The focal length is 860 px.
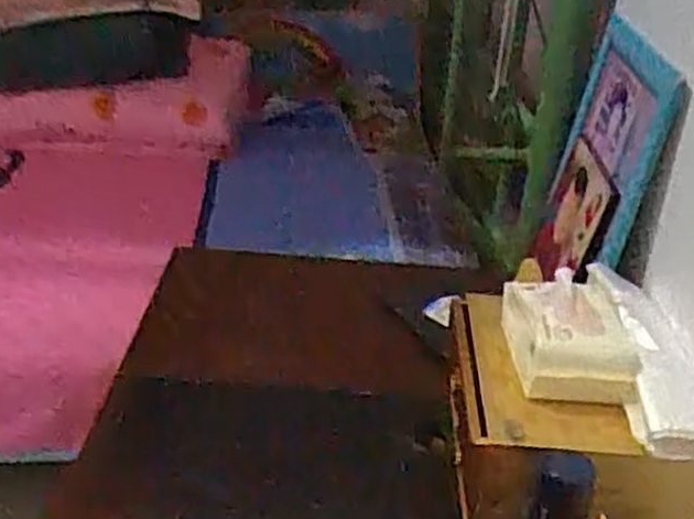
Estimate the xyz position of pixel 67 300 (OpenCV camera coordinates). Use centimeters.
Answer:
(-61.2, 9.0, 188.3)

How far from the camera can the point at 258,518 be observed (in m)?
1.686

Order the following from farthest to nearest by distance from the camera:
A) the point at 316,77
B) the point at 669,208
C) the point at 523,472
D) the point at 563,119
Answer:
the point at 316,77 > the point at 563,119 > the point at 669,208 > the point at 523,472

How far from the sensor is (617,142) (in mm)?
1281

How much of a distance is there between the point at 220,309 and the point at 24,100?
49.94 inches

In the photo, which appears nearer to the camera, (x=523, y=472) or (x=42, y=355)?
(x=523, y=472)

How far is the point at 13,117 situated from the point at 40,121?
0.076m

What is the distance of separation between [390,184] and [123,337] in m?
1.276

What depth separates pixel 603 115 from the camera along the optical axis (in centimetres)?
129.3

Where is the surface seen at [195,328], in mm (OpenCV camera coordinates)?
(-289, 133, 1639)

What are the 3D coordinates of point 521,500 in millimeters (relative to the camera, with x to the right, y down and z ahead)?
(179, 247, 869)

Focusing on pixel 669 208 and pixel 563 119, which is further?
pixel 563 119

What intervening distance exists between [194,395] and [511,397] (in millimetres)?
902

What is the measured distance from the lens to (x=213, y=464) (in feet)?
5.613

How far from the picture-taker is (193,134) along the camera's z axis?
9.134 feet

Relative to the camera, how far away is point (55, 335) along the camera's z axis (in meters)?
1.828

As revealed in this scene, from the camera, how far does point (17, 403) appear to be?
69.16 inches

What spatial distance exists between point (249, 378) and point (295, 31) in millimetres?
1269

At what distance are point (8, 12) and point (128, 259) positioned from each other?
1.029 meters

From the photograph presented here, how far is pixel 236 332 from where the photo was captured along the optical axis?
1630 millimetres

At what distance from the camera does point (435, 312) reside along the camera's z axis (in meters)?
1.381

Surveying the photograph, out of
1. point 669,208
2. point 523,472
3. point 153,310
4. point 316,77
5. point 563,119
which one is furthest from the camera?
point 316,77
